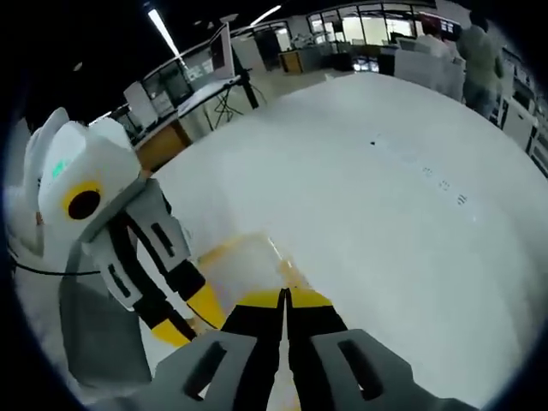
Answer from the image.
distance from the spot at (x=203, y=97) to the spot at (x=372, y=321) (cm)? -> 76.0 centimetres or so.
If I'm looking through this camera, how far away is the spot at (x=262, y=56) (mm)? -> Estimated at 4073 millimetres.
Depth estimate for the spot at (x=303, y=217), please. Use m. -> It's 0.264 metres away.
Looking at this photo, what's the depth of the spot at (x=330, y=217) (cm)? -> Roughly 25.2 centimetres from the viewpoint.
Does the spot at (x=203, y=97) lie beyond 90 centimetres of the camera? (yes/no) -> no
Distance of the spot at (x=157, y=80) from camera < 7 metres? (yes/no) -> yes
